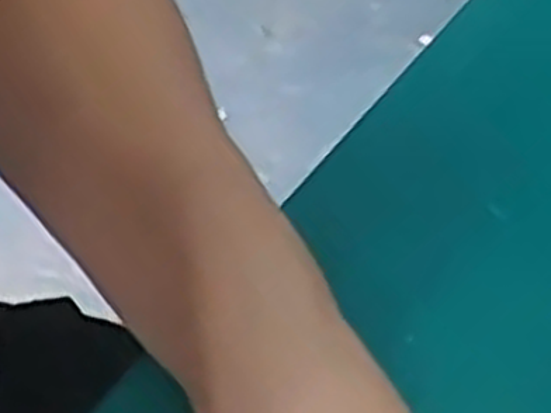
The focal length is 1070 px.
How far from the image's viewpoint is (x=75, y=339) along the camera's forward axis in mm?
453

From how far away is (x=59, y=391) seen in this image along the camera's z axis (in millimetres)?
422

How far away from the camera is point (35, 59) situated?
0.32 m

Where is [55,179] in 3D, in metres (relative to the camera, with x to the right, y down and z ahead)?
(-0.061, -0.008, 0.310)

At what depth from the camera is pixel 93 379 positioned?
0.43m

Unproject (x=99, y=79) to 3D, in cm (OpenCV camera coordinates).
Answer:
(-4.9, -3.6, 30.9)

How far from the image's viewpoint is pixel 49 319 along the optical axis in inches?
18.00

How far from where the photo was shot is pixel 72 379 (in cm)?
43.0

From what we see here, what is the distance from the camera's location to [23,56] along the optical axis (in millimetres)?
323

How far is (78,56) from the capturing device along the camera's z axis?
1.035ft

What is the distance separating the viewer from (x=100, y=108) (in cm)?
30.1

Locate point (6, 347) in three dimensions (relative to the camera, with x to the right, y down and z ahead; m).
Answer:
(-0.103, 0.054, 0.435)
